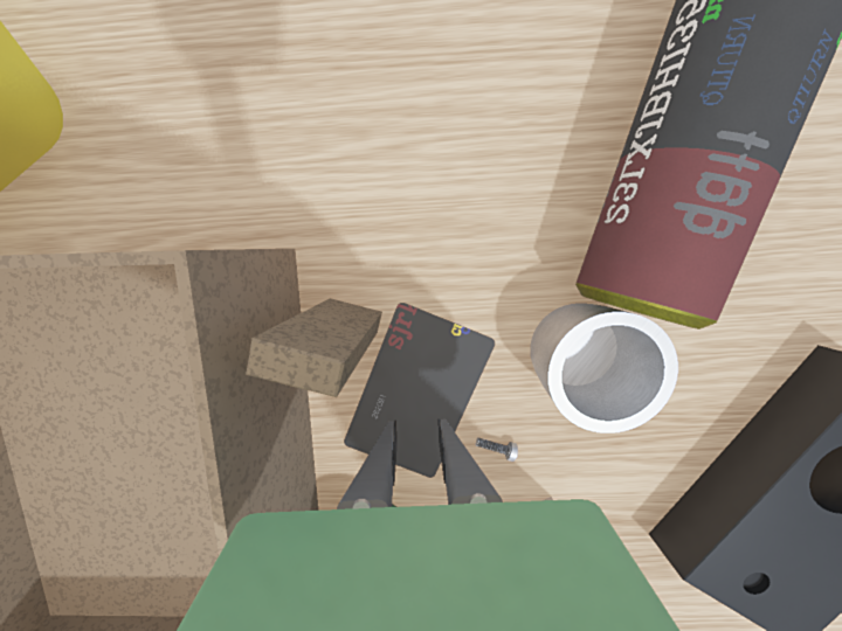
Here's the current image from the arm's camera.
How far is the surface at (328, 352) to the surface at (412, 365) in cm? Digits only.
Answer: 8.5
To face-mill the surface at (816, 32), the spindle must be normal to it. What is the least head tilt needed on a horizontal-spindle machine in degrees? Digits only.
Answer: 78
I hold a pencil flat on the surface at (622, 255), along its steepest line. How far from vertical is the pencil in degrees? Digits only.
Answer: 35
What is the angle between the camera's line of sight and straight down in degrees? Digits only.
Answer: 11
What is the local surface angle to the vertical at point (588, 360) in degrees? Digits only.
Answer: 90
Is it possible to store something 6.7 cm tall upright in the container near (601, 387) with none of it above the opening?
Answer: No.
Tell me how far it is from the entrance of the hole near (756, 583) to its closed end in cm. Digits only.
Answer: 0.4
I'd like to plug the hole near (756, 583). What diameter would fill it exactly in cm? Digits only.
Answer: 1.3
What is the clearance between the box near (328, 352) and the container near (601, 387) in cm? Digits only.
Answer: 7.5
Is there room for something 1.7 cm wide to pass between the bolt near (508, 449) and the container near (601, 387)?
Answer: Yes.
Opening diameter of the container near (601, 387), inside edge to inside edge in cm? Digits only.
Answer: 4.1
